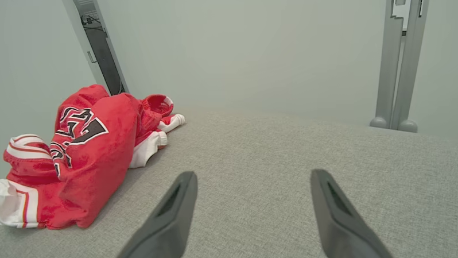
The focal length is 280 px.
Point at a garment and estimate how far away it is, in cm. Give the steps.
Pixel: (129, 120)
Edges: (9, 225), (131, 96)
Size in pixels = √((131 − 9)² + (225 − 96)²) = 178 px
Physical size ≈ 20.8 cm
Distance from the camera = focal length × physical size ÷ size in pixels = 280 × 20.8 ÷ 178 = 32.7 cm
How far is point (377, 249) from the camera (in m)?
0.073
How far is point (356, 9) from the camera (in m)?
0.605
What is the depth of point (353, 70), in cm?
67.2
